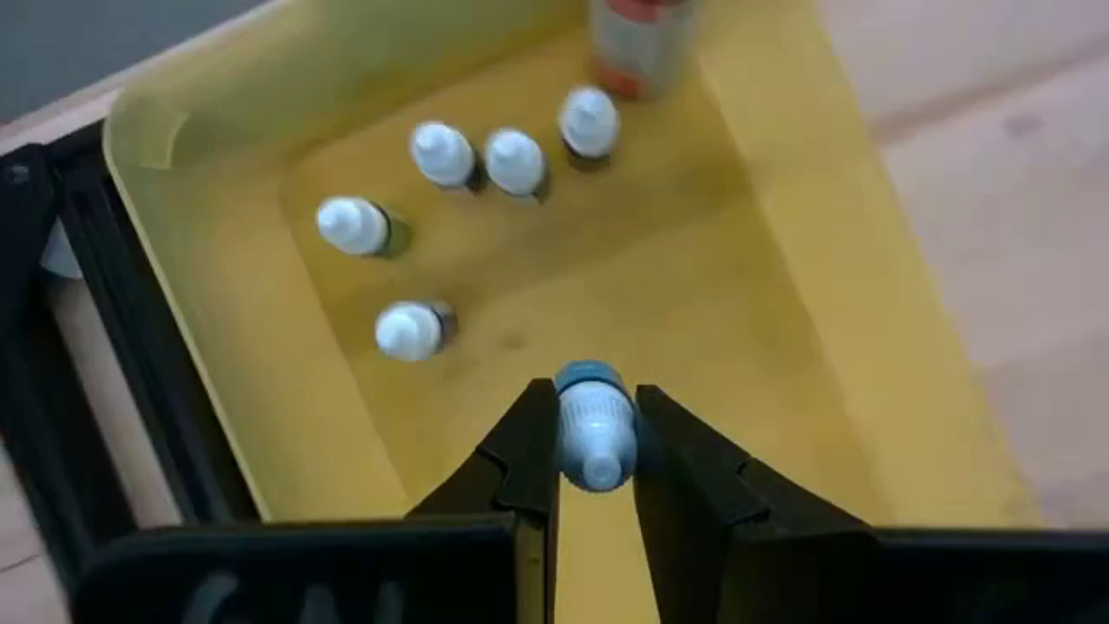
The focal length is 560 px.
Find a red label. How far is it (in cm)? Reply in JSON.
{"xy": [624, 82], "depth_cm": 19.2}
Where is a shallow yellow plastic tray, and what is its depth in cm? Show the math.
Location: (815, 312)
Endpoints: (155, 262), (920, 262)
Apparent size = 920 - 155 = 765 px
True size ≈ 25.0 cm
Depth = focal length · true size / apparent size = 560 · 25.0 / 765 = 18.3 cm
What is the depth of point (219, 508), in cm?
20.1
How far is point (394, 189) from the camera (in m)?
0.21
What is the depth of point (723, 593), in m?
0.06
